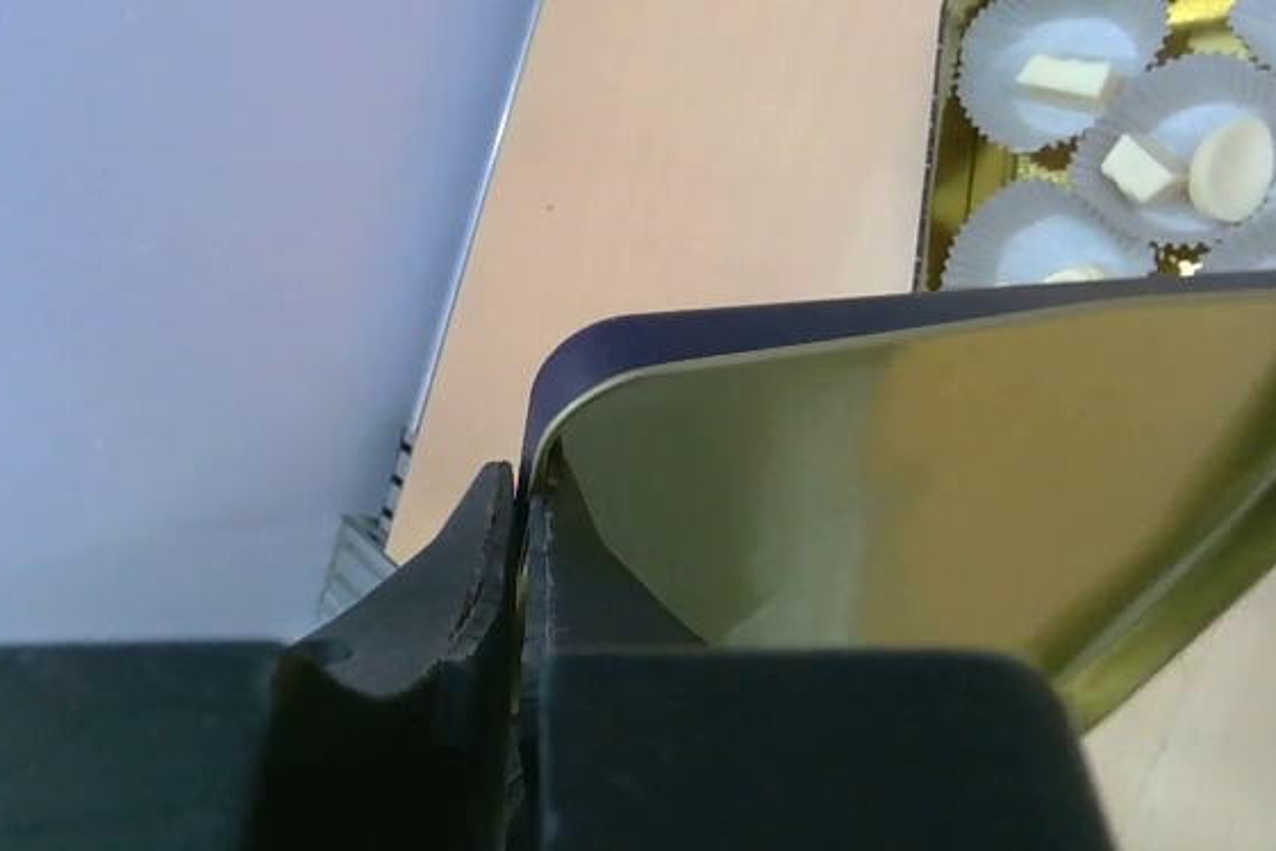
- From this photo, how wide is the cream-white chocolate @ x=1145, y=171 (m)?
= 0.03
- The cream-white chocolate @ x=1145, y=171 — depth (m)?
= 0.34
